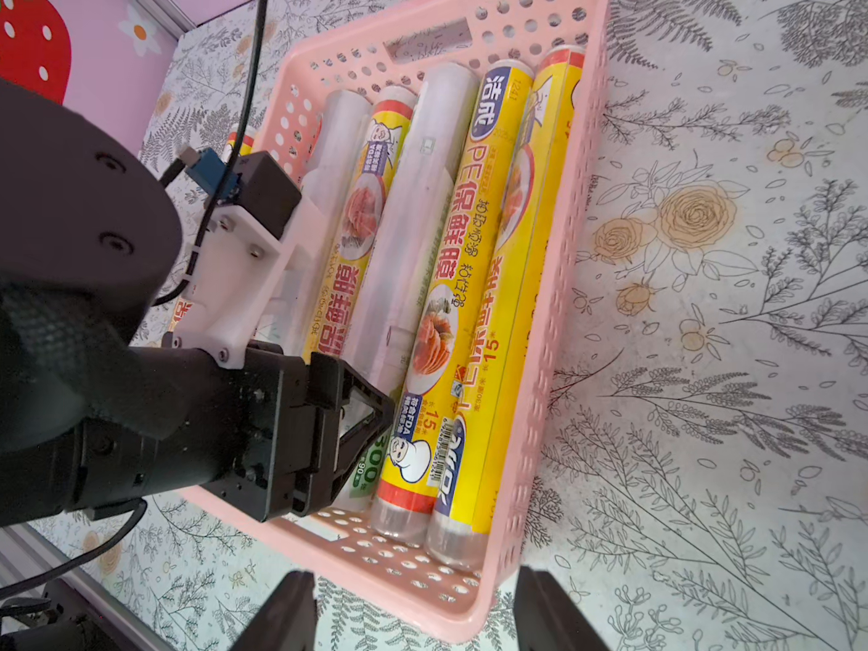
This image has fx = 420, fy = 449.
For a straight-on approach to the pink basket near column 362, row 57, shift the end effector 4.0 cm left and 14.2 cm up.
Seen from the camera, the pink basket lies at a depth of 32.4 cm.
